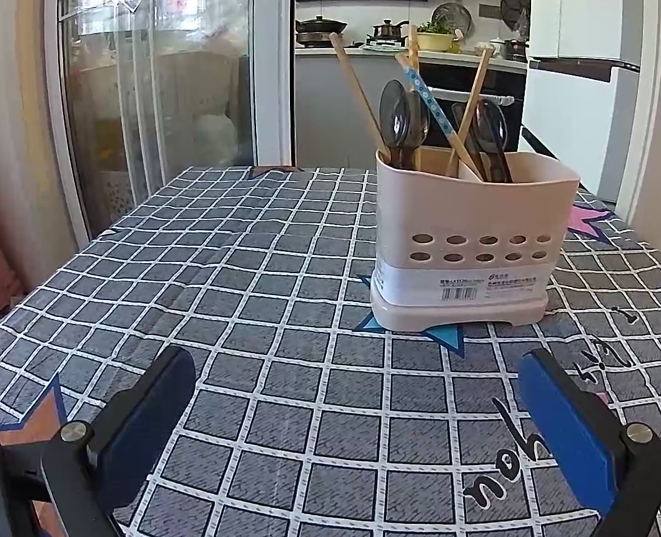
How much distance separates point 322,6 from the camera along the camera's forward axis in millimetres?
2075

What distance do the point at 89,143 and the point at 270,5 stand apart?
62.7cm

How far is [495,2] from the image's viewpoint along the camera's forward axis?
1807 mm

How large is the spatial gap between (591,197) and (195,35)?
79.9cm

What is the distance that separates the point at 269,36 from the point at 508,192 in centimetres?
52.6

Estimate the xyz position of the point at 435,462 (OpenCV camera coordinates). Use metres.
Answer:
(0.059, 0.114, 0.199)

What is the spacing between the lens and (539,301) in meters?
0.294

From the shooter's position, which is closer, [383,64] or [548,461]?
[548,461]

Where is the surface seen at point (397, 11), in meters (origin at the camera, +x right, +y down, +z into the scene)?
(0.401, -1.594, 1.992)

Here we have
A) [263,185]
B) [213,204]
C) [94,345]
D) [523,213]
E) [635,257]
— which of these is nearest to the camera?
[523,213]

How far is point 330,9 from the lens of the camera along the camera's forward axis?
2.072m

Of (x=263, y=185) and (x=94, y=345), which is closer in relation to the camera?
(x=94, y=345)

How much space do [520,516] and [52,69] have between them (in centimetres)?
118.5

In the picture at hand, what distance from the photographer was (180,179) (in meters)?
0.643

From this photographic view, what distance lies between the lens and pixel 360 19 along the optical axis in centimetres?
205.9

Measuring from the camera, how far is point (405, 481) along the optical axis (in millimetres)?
190

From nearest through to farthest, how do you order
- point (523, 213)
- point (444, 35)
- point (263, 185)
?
point (523, 213) → point (263, 185) → point (444, 35)

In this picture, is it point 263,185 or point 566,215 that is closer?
point 566,215

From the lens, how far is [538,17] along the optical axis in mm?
1006

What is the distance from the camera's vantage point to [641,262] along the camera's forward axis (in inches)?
14.17

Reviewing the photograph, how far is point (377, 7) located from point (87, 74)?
1945mm

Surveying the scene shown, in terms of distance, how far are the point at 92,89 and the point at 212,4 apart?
0.415m

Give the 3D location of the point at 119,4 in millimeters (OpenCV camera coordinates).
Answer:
(-472, -554, 595)
